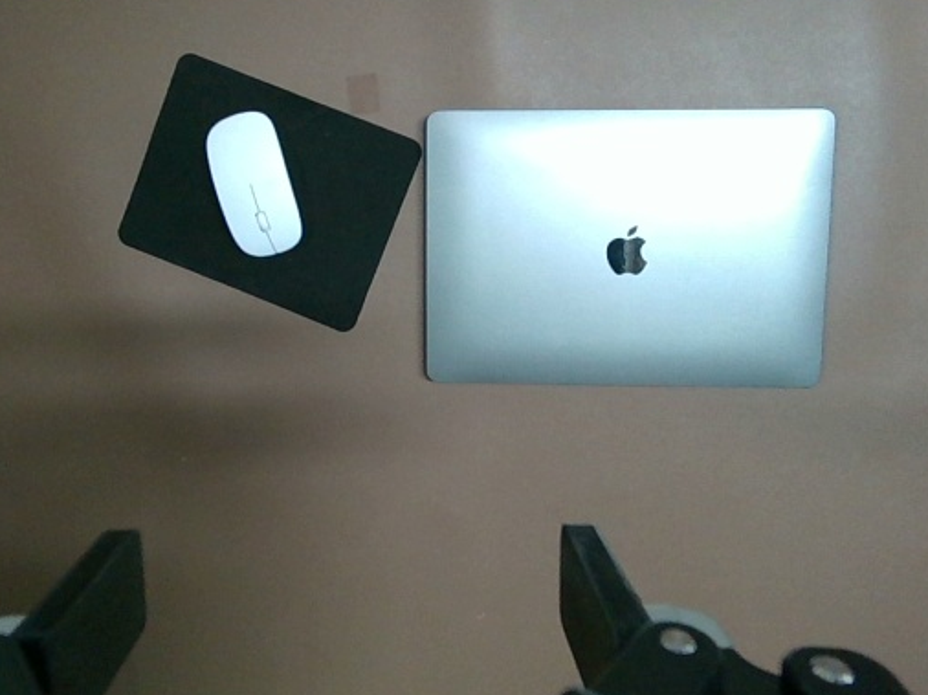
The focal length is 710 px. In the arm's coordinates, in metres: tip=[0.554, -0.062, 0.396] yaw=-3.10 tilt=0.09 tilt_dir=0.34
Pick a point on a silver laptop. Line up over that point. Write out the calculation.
Silver laptop: at (629, 250)
Where the gripper would land: (431, 294)
Gap right in the image ≈ 0.151 m
Gap up in the image ≈ 0.033 m
Image right, in the arm's axes = (cos(yaw), sin(yaw)) = (cos(-3.10), sin(-3.10)) = (-0.999, -0.042)
Image up, in the arm's axes = (-sin(yaw), cos(yaw)) = (0.042, -0.999)
Move = gap right × image right + gap up × image up = 0.151 × (-0.999, -0.042) + 0.033 × (0.042, -0.999) = (-0.149, -0.039) m
Goal = tip + move = (0.554, -0.062) + (-0.149, -0.039) = (0.405, -0.101) m
Length of the move = √((-0.149)² + (-0.039)²) = 0.154 m
Lined up before moving (within 0.02 m)? 0.154 ≥ 0.02, so no
